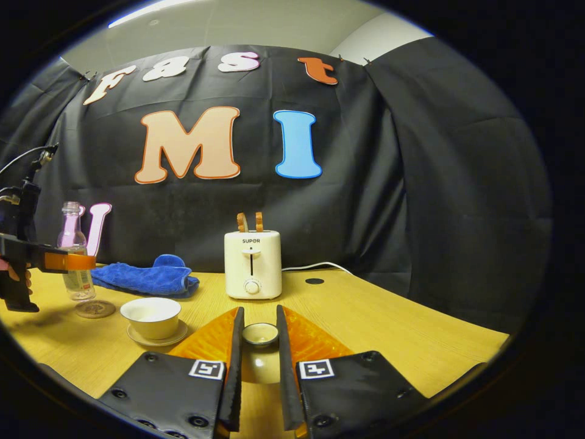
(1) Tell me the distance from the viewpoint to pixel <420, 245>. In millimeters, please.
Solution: 565 millimeters.
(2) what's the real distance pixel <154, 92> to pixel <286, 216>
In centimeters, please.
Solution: 84.0 centimeters.
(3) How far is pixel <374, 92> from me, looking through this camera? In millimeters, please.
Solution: 690 millimeters.
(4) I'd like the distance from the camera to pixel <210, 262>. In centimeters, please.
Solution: 61.9 centimeters.
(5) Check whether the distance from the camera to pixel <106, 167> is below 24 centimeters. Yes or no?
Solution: No.
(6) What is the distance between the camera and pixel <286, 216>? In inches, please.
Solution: 25.8 inches.
